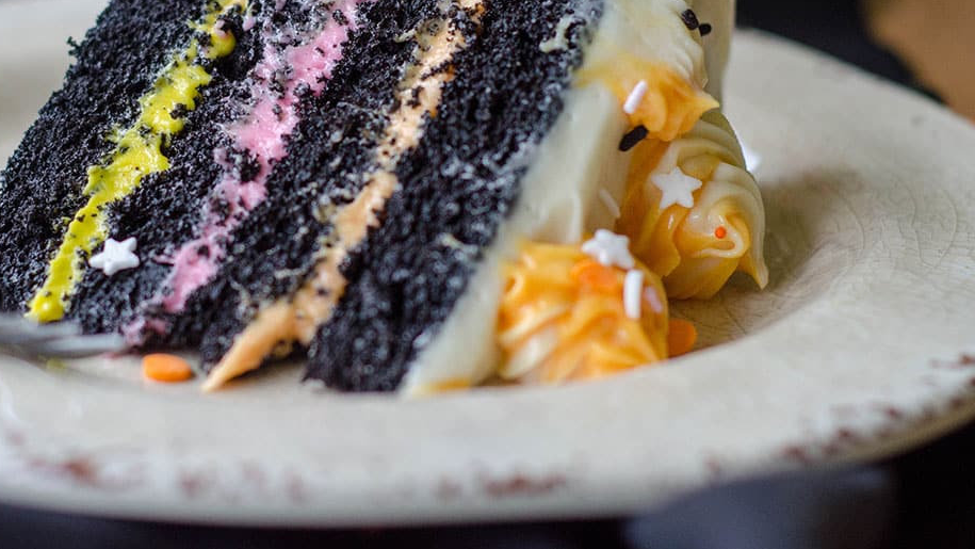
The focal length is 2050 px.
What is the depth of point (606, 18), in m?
0.320
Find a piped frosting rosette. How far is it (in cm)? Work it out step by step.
Position in the image: (699, 222)
Endpoints: (683, 134), (708, 296)
Apparent size = sqrt((708 - 683)^2 + (296 - 134)^2) = 164 px
Actual size: about 2.6 cm
Depth = focal length * actual size / apparent size = 2050 * 2.6 / 164 = 32.5 cm
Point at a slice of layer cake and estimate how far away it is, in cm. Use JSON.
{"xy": [400, 94], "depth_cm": 33.5}
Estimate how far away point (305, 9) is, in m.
0.347
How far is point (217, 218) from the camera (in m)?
0.333
